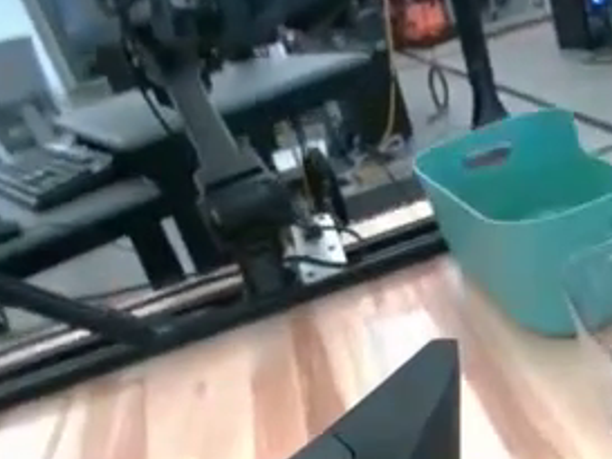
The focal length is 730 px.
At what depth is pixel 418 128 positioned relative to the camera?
4321 mm

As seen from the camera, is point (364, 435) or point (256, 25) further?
point (256, 25)

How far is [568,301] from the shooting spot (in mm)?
543

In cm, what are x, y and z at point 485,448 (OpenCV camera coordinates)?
(12.4, 15.3, 48.8)

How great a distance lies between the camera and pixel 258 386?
681 mm

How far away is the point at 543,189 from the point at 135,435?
476 mm

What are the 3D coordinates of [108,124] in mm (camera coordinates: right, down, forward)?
(-334, -185, 1397)

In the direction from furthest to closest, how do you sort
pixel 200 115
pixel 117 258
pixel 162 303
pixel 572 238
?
pixel 117 258
pixel 162 303
pixel 200 115
pixel 572 238

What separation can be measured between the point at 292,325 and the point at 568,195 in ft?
1.072

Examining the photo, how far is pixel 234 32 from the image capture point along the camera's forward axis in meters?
0.543

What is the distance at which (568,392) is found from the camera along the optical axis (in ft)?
1.665

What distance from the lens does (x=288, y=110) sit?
4.227 ft

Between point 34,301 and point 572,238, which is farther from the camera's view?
point 34,301

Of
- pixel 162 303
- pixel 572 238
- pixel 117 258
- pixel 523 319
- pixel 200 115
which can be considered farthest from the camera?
pixel 117 258

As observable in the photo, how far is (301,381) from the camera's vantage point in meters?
0.658

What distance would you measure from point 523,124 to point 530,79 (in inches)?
171.65

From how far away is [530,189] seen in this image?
2.566 ft

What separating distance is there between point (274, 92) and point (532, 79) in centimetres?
395.4

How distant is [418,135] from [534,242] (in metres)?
3.787

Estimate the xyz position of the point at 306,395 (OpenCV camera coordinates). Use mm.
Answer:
(2, 143, 637)

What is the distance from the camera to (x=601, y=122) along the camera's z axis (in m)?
3.588

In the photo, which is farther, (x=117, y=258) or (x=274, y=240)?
(x=117, y=258)

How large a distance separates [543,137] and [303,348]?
0.337 m
